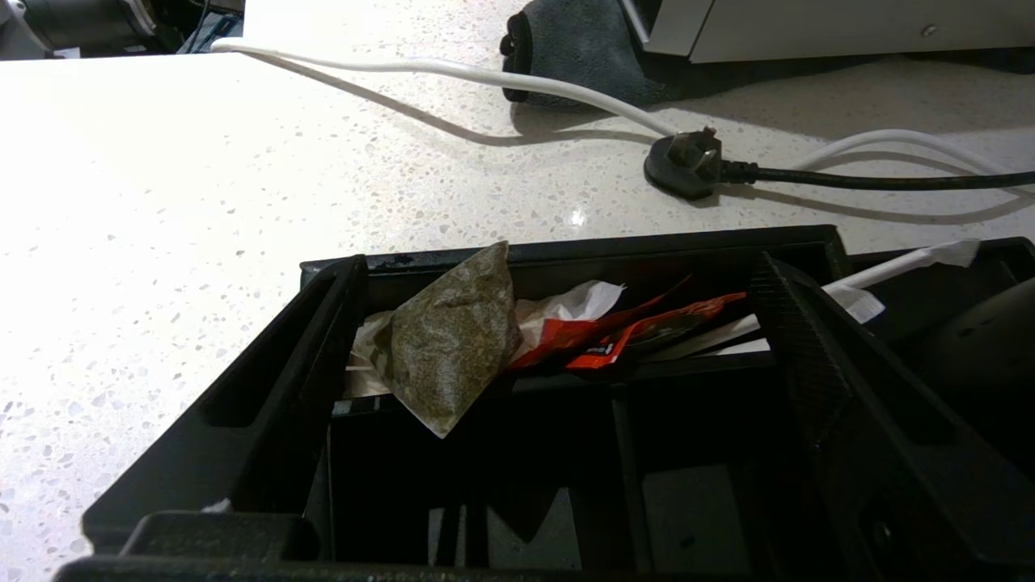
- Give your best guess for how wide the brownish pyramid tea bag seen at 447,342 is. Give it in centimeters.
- Probably around 3.0 centimeters.
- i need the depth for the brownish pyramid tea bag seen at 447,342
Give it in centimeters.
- I'd say 12.7 centimeters.
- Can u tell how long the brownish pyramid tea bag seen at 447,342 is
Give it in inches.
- around 1.7 inches
